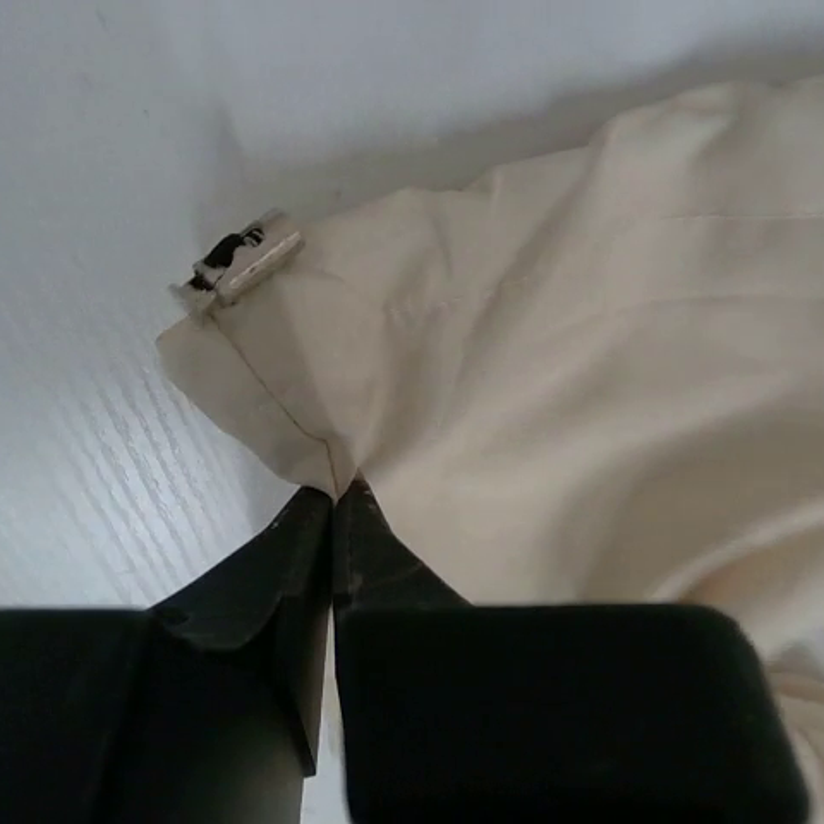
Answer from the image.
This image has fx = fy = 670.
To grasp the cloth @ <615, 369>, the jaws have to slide right.
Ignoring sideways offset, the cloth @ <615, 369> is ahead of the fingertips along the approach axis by 2 inches.
